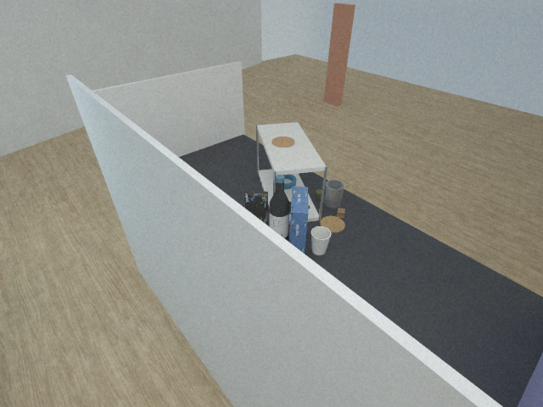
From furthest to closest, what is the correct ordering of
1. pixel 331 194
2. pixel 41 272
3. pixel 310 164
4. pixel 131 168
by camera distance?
pixel 41 272 > pixel 331 194 > pixel 310 164 > pixel 131 168

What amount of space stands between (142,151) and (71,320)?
137.8cm

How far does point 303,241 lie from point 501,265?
5.579 feet

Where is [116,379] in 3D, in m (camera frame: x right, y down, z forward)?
(-0.738, 0.839, 1.510)

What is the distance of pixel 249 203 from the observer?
49.36 inches

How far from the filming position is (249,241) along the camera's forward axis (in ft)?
1.975

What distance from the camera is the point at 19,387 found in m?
1.481

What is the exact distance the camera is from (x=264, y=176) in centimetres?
162.1

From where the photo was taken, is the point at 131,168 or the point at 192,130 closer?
the point at 131,168

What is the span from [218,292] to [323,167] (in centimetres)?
61.4

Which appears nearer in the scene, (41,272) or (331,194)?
(331,194)

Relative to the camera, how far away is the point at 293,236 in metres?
1.149

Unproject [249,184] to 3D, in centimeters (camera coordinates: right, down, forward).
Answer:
(-11.3, -9.6, 159.7)

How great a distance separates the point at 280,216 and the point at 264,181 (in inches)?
18.35

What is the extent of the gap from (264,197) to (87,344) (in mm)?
1271

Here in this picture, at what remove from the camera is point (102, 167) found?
152.4cm

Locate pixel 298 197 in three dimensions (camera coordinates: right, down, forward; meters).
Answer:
(0.097, -0.020, 1.147)

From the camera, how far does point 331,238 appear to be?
1.287m

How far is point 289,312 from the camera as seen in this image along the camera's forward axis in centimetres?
59.4

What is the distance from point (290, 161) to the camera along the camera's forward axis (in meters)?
1.243

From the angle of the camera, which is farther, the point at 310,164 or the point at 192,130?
the point at 192,130

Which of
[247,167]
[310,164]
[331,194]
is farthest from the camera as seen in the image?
[247,167]

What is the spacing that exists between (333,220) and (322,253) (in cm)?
21.5
